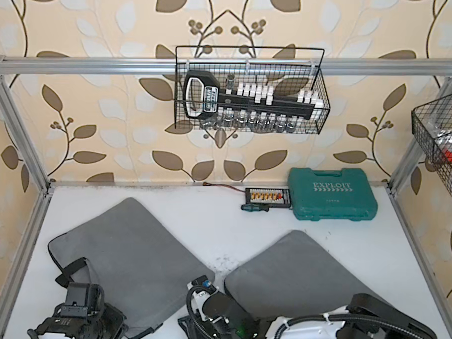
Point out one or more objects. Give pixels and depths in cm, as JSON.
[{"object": "green plastic tool case", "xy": [347, 195], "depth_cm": 114.3}, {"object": "black screwdriver bit set", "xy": [257, 199], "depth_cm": 117.4}, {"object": "black socket holder rail", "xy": [202, 98], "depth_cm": 86.8}]
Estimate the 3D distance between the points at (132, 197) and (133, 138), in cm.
18.1
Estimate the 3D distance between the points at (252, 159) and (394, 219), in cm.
47.8
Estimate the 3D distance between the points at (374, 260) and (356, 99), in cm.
45.7
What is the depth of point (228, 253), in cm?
105.9
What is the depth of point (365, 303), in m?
0.524
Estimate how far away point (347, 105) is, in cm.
104.6
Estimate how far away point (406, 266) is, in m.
1.033
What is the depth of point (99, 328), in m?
0.738
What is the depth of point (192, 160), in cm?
119.4
